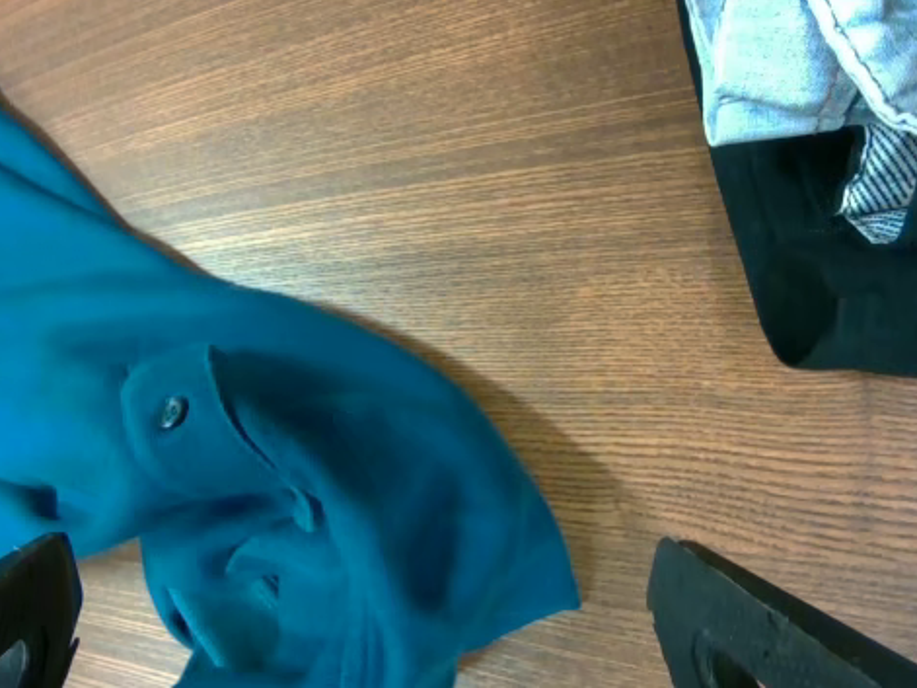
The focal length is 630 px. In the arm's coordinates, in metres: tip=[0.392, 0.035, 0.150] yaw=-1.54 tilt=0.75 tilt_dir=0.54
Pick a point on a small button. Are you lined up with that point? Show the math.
Small button: at (174, 414)
Where the gripper would land, going straight down: (537, 517)
Gap right in the image ≈ -0.101 m
Gap up in the image ≈ 0.031 m
Image right, in the arm's axes = (cos(yaw), sin(yaw)) = (cos(-1.54), sin(-1.54)) = (0.031, -1.000)
Image up, in the arm's axes = (-sin(yaw), cos(yaw)) = (1.000, 0.031)
Move = gap right · image right + gap up · image up = -0.101 · (0.031, -1.000) + 0.031 · (1.000, 0.031) = (0.028, 0.102) m
Target = tip + move = (0.392, 0.035) + (0.028, 0.102) = (0.420, 0.137) m
Length of the move = √(0.028² + 0.102²) = 0.106 m
Lined up (within 0.02 m)? 0.106 ≥ 0.02, so no
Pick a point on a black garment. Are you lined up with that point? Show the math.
Black garment: at (886, 308)
Where the gripper would land, going straight down: (537, 517)
Gap right in the image ≈ 0.101 m
Gap up in the image ≈ 0.060 m
Image right, in the arm's axes = (cos(yaw), sin(yaw)) = (cos(-1.54), sin(-1.54)) = (0.031, -1.000)
Image up, in the arm's axes = (-sin(yaw), cos(yaw)) = (1.000, 0.031)
Move = gap right · image right + gap up · image up = 0.101 · (0.031, -1.000) + 0.060 · (1.000, 0.031) = (0.063, -0.099) m
Target = tip + move = (0.392, 0.035) + (0.063, -0.099) = (0.455, -0.064) m
Length of the move = √(0.063² + (-0.099)²) = 0.117 m
Lined up (within 0.02 m)? 0.117 ≥ 0.02, so no
